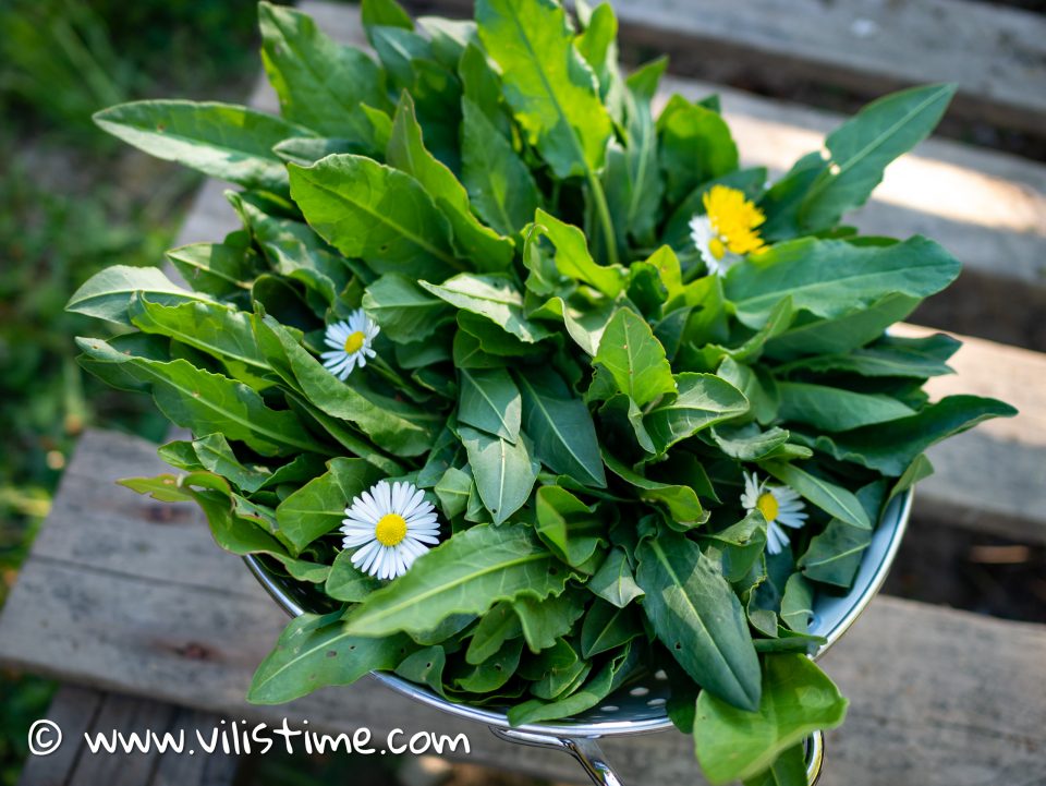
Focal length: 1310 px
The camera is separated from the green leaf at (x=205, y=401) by 36.0 cm.
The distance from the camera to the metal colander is 37.1 cm.
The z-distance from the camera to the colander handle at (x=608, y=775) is 35.7 cm.
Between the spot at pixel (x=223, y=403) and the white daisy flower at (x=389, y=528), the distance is 5.8 cm.
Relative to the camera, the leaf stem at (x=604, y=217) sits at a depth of 41.0 cm.
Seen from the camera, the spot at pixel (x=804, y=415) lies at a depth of 39.3 cm.
